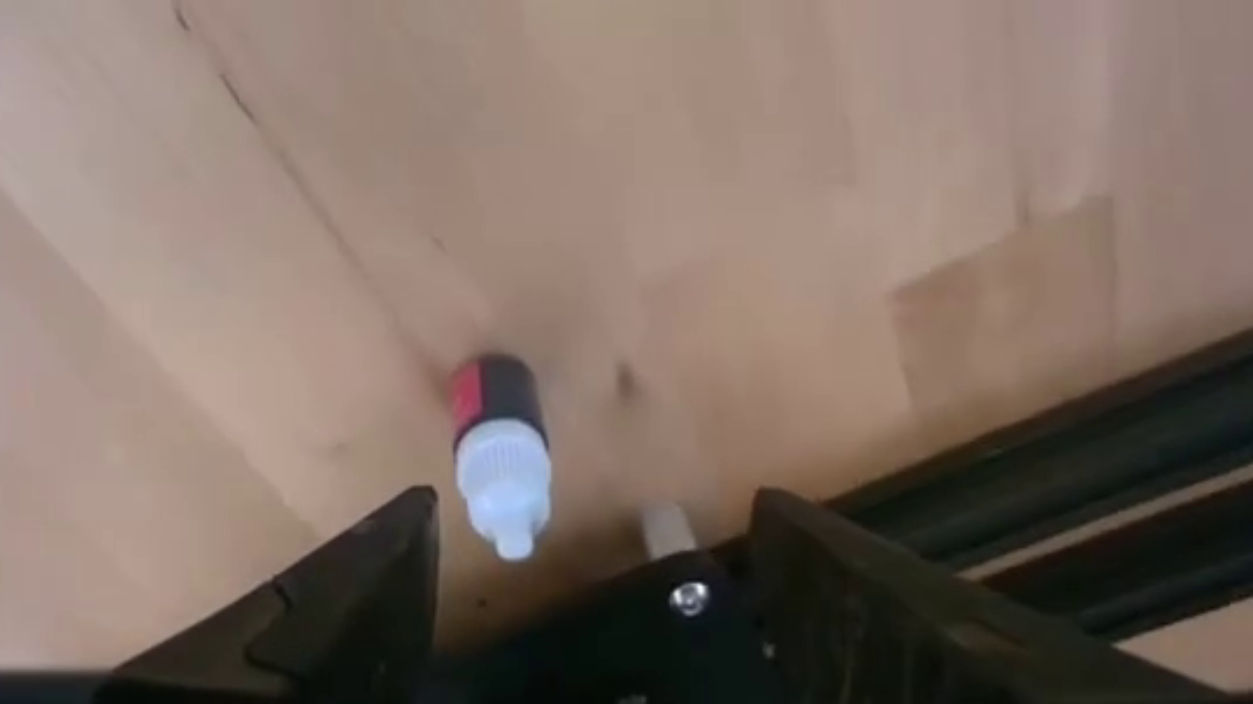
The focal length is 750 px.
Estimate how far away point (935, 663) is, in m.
0.064
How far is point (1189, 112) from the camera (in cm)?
14.2
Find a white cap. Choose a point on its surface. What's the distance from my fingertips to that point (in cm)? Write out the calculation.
Where the fingertips would meet: at (596, 549), depth ≈ 10.9 cm
White cap: at (505, 472), depth ≈ 13.0 cm
Forward = object depth - fingertip depth = 13.0 - 10.9 = 2.1 cm
Right of the fingertips ≈ -1.4 cm
Down from the fingertips ≈ -1.0 cm
Total distance = sqrt(forward^2 + right^2 + down^2) = sqrt(2.1^2 + (-1.4)^2 + (-1.0)^2) = 2.7 cm
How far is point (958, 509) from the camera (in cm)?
17.8
